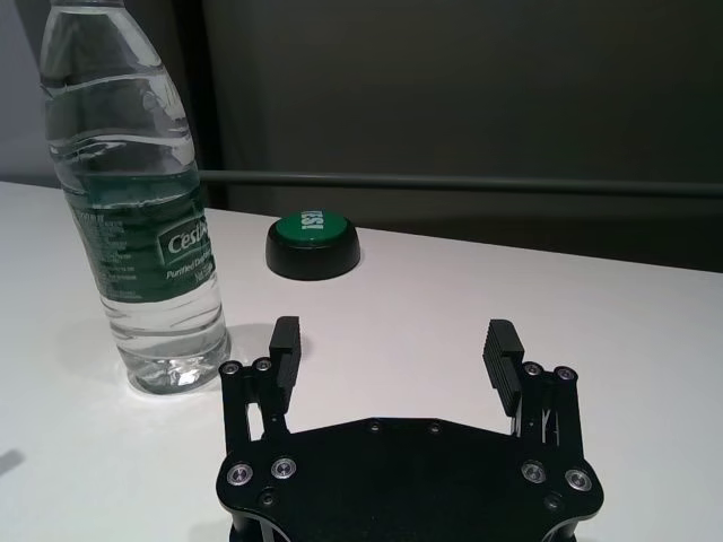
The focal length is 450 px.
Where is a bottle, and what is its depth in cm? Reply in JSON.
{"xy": [116, 124], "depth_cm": 19.1}
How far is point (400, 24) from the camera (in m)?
0.786
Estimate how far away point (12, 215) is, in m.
0.506
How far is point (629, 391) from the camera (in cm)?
27.4
